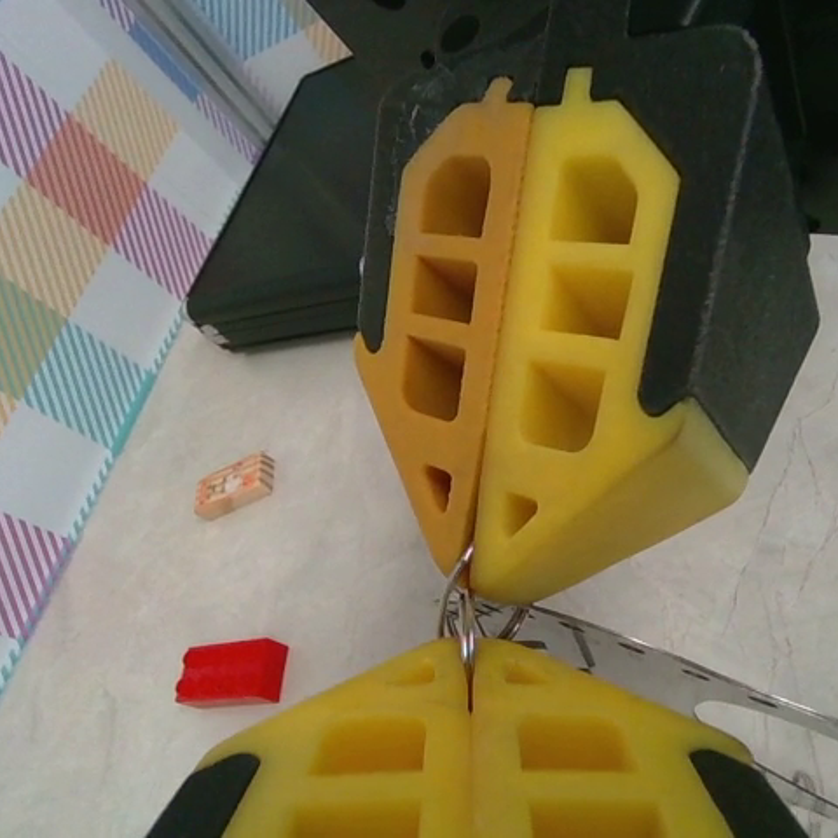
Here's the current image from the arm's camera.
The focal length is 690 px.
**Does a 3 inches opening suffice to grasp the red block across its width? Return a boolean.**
True

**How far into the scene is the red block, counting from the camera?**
~14.9 inches.

